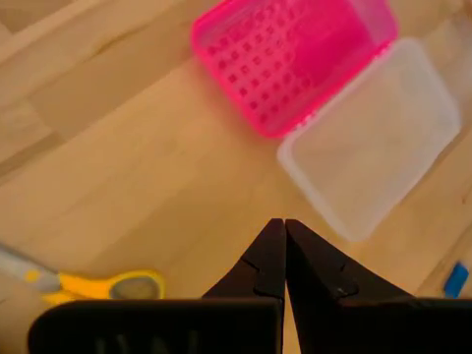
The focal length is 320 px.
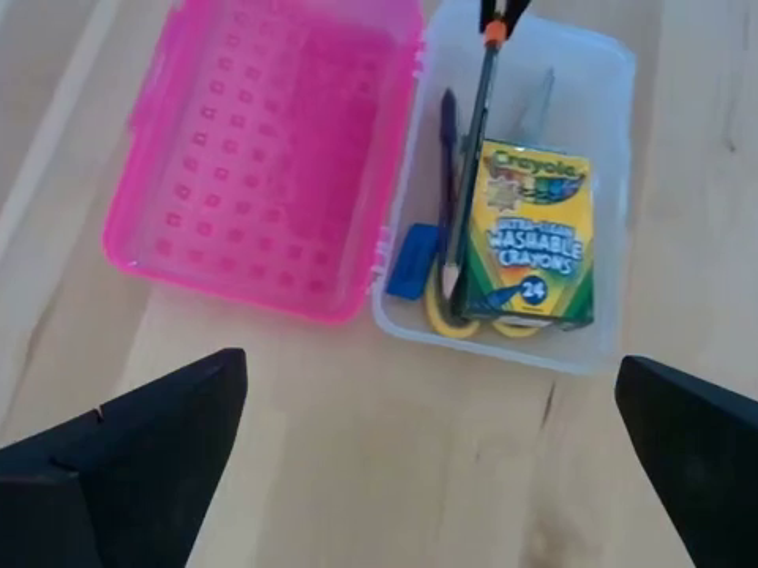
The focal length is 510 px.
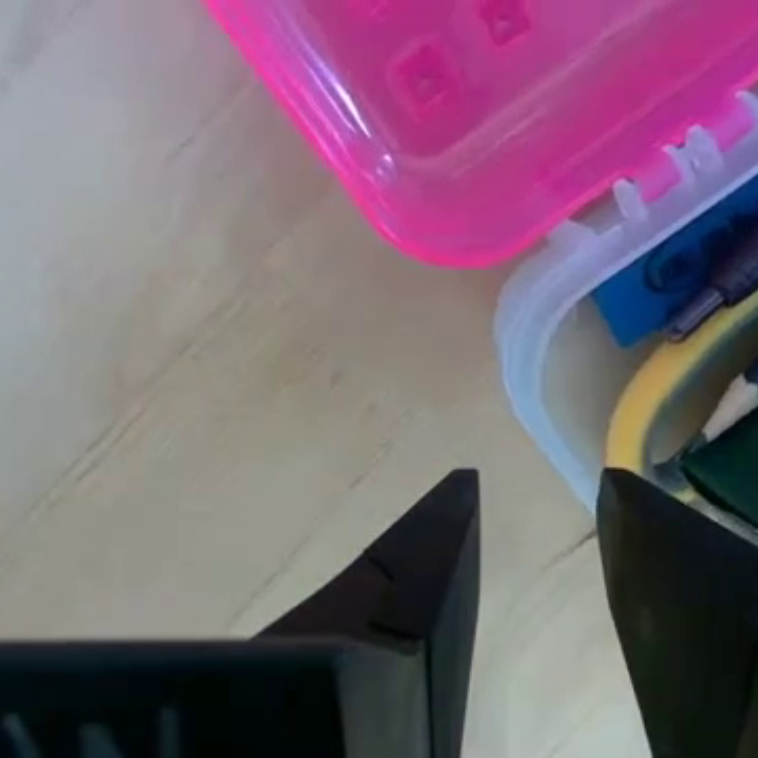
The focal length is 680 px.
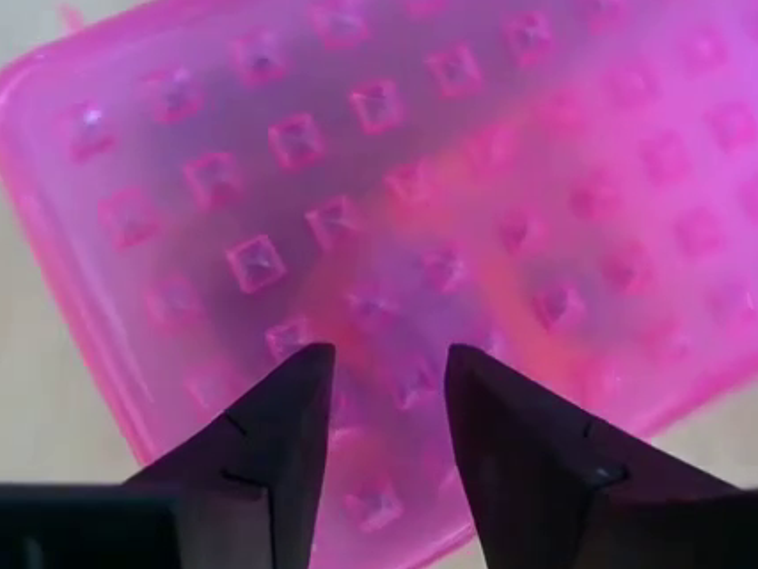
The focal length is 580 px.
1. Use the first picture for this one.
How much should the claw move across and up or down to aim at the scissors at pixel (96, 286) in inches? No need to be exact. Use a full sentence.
Getting the TCP in line with the scissors at pixel (96, 286) takes 6 in to the left and 5 in down.
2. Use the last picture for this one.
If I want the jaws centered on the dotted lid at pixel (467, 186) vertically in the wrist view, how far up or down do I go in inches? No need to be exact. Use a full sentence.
In the wrist view, the vertical jog that puts the tool tip in line with the dotted lid at pixel (467, 186) is 1 in up.
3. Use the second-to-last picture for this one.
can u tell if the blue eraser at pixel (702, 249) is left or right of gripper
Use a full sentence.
To bring the tool in line with the blue eraser at pixel (702, 249), nudge it right.
